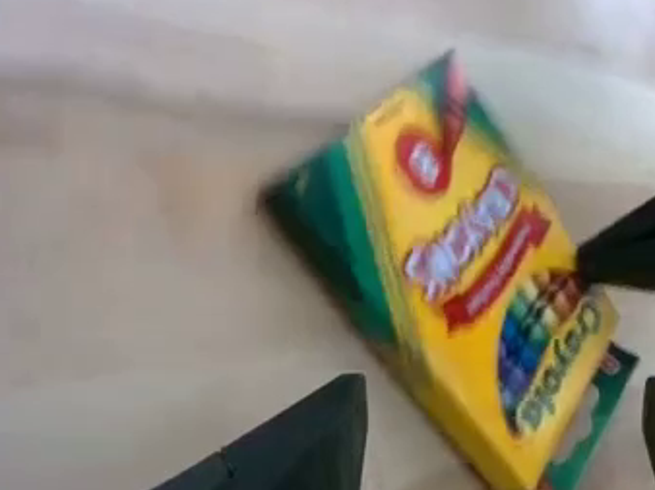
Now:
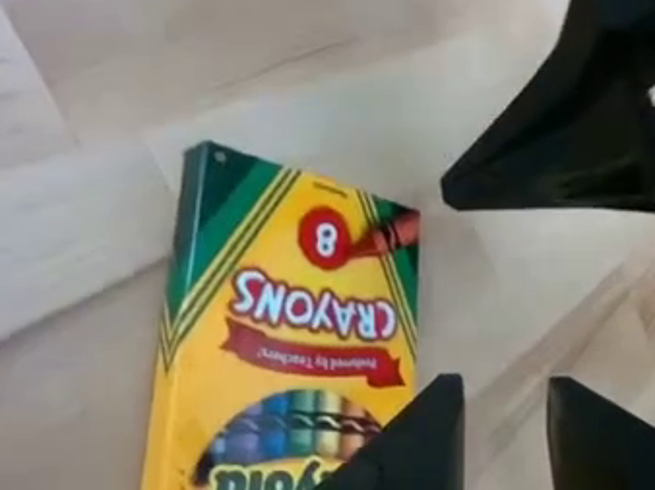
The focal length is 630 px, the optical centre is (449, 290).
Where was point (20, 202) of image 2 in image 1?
[350, 42]
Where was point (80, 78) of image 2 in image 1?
out of view
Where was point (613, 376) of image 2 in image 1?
out of view
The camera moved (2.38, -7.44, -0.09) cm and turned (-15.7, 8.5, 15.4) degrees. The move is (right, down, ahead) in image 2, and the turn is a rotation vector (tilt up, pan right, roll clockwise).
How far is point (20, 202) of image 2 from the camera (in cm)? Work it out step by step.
Match in image 1: (350, 42)
Lens distortion: small
With the camera's turn undone = (350, 42) rotated by (15.7, -8.5, -15.4) degrees = (123, -145)
Disparity in y = -145 - 202 = -347 px
Pixels from centre = -145 - 290 = -435 px
Depth = (focal length · move down - pixels from centre · move ahead) / disparity = (630 · (-7.44) - (-435) · (-0.09)) / (-347) = (-4687.2 - 39.15) / (-347) = -4726.35 / (-347) = 13.6 cm
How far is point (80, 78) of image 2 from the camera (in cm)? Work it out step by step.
Match in image 1: out of view, so can't triangulate
Depth by eye ≈ 14.9 cm
